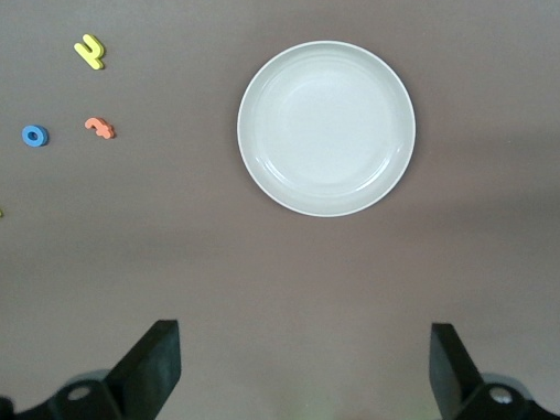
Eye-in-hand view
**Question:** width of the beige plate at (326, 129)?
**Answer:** About 20.0 cm across.

